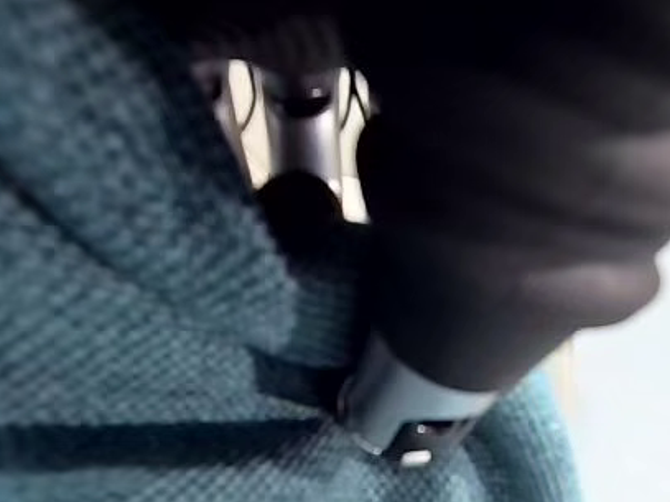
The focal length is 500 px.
[INFO] the point at column 38, row 213 camera distance (cm): 7.0
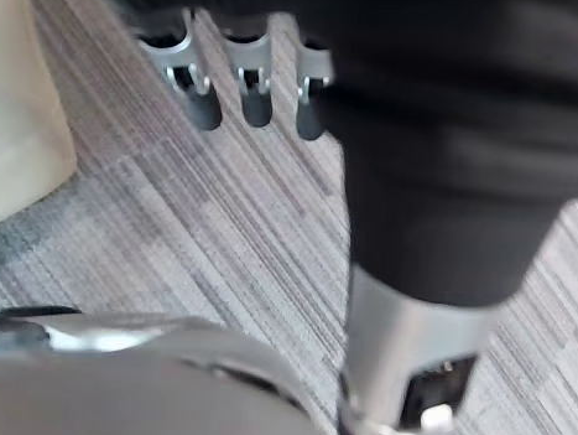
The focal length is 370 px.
[INFO] the point at column 524, row 353 camera distance (cm): 70.8
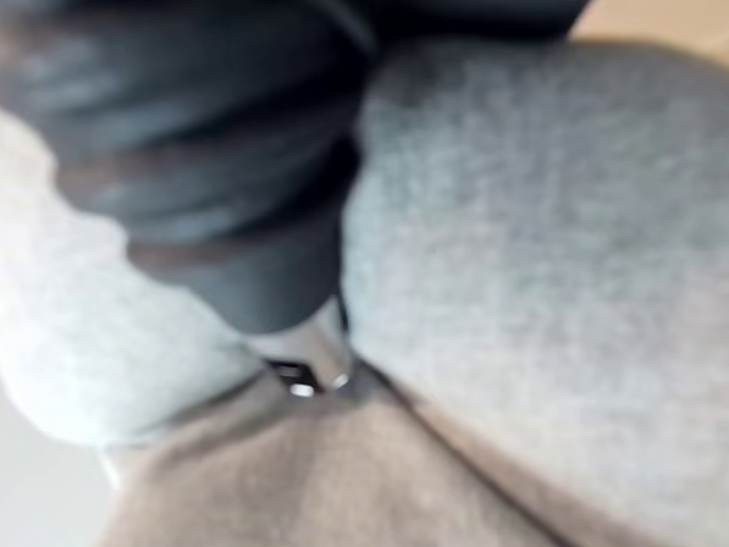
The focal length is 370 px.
[INFO] the point at column 48, row 261 camera distance (cm): 7.1
